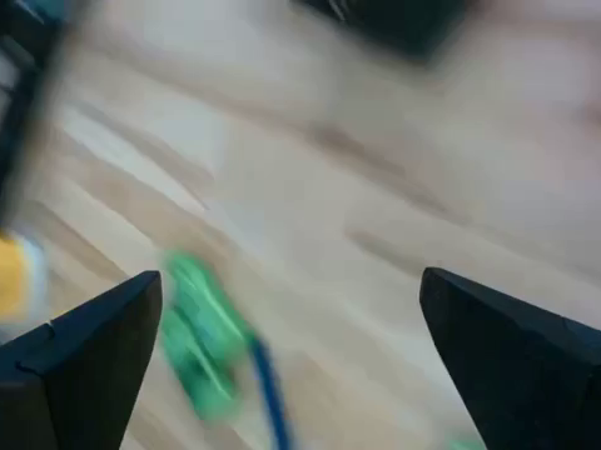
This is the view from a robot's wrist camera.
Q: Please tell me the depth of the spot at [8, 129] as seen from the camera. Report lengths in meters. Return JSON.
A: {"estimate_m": 0.47}
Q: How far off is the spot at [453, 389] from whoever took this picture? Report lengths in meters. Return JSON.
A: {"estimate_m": 0.26}
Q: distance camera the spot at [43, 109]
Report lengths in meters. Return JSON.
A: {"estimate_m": 0.47}
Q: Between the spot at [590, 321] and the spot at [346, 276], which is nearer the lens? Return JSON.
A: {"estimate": "spot at [590, 321]"}
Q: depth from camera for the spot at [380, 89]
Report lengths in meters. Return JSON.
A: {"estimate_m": 0.29}
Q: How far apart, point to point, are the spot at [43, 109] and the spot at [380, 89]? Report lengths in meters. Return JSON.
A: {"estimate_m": 0.41}
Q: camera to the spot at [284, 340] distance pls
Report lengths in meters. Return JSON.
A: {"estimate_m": 0.31}
